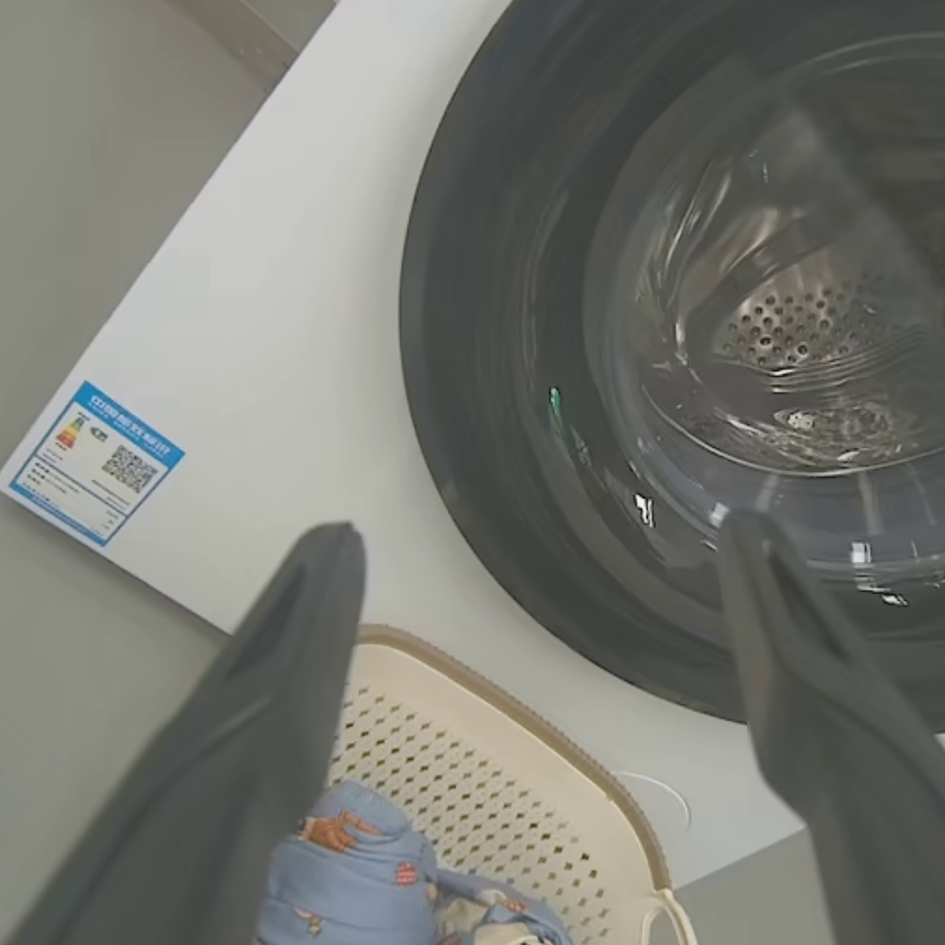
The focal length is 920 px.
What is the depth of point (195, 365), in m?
0.49
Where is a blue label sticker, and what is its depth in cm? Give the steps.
Position in the image: (98, 460)
Opposite edges: (46, 434), (142, 503)
Span in pixels = √((142 - 46)² + (503 - 434)²) = 118 px
Actual span ≈ 6.6 cm
Distance from the camera = focal length × actual span / span in pixels = 920 × 6.6 / 118 = 51.5 cm
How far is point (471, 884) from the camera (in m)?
0.59
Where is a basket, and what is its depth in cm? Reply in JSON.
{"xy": [514, 802], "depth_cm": 62.9}
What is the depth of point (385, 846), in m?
0.52
